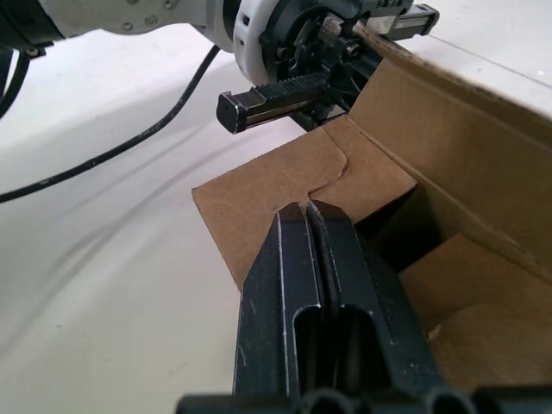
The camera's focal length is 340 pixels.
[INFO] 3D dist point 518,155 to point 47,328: 0.215 m
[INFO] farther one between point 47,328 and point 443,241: point 47,328
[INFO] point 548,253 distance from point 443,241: 0.030 m
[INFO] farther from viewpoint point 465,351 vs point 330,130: point 330,130
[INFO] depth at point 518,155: 0.074 m
